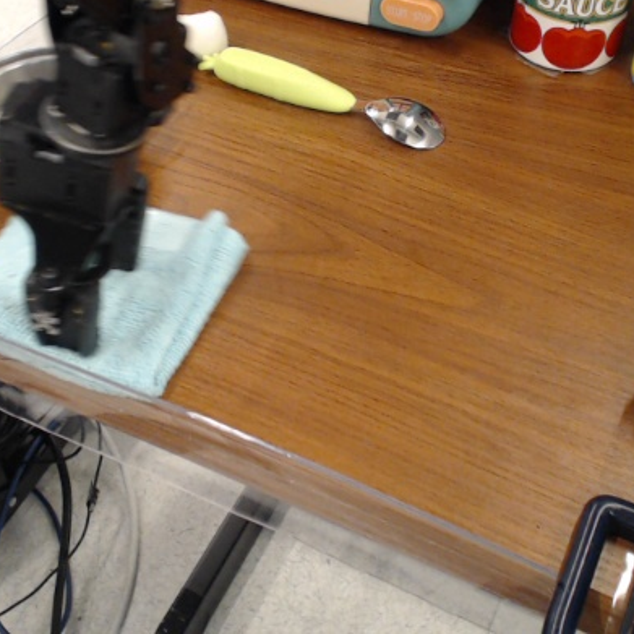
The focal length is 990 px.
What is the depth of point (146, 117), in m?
0.369
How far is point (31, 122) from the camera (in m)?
0.371
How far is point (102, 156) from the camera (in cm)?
37.0
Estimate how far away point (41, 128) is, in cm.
37.2
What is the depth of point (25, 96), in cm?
38.1
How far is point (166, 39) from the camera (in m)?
0.351
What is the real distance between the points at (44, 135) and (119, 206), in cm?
5.0
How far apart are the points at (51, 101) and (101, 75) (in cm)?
3.8
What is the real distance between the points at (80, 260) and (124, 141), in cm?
5.1
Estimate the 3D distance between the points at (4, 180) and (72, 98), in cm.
5.1
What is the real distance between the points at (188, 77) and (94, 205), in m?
0.064
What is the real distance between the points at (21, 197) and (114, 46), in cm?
8.1
